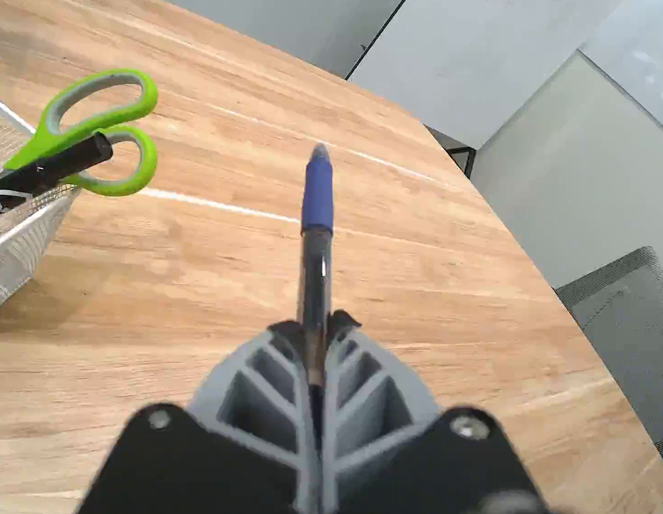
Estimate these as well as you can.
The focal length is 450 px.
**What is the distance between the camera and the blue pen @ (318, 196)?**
17.3 cm.

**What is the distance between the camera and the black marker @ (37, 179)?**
21.2 cm.

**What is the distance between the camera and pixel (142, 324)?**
33.6 cm.

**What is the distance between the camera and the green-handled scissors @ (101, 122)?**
23.1 cm.

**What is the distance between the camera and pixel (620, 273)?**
104.3 cm.

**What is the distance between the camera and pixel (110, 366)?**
30.3 cm.

